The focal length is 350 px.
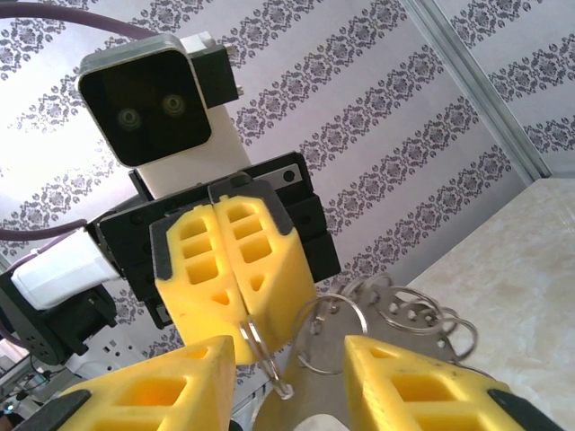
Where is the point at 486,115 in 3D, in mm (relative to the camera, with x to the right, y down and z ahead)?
(432, -226, 762)

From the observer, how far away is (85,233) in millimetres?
301

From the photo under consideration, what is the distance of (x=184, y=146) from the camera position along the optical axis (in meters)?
0.154

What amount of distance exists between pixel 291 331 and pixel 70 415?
0.066 metres

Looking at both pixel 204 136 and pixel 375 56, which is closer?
pixel 204 136

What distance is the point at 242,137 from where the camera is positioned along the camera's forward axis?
743mm

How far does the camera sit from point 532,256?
1.817ft

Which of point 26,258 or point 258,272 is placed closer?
point 258,272

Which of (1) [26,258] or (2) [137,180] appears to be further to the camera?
(1) [26,258]

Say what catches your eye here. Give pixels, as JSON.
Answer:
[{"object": "keyring", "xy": [409, 310]}]

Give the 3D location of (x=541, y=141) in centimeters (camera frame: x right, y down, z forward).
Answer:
(52.3, -16.1, 72.1)

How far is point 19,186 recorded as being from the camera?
721 millimetres

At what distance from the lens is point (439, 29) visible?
72.2 centimetres

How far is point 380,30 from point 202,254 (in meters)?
0.772

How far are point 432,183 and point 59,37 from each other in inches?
32.54

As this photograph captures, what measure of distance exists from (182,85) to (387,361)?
0.122 metres

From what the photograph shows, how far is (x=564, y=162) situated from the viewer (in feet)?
2.325

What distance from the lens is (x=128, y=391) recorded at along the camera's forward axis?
67mm
